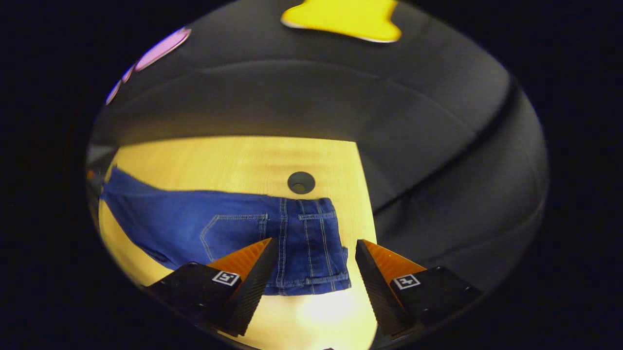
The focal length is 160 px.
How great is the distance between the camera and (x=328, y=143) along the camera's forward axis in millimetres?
420

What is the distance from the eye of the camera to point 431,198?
14.44 inches

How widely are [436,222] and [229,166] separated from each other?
0.602 metres

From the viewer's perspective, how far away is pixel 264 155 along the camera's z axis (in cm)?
37.0

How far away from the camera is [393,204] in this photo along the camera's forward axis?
0.510 meters

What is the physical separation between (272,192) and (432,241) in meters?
0.505

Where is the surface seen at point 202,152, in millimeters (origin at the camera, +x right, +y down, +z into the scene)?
(-299, -82, 342)

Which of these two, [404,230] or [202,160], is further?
[404,230]

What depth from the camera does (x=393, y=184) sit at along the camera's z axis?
1.579ft

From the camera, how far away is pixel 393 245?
47.9cm

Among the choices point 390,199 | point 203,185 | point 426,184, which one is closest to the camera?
point 203,185

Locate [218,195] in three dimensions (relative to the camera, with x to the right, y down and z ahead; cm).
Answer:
(-20.5, 4.1, 29.7)

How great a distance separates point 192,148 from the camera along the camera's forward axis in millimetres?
344

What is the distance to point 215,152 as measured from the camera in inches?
13.64

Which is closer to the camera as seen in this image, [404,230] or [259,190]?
[259,190]

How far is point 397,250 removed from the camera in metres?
0.463

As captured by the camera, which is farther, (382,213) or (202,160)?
(382,213)

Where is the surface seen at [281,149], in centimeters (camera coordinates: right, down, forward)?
(-8.0, -8.4, 38.7)

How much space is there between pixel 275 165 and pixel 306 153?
0.290 ft

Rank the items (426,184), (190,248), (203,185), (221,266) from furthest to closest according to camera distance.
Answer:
(426,184), (203,185), (190,248), (221,266)

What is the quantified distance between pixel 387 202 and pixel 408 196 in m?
0.092

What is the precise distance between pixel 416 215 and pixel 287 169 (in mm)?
432

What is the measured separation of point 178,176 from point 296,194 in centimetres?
32.2
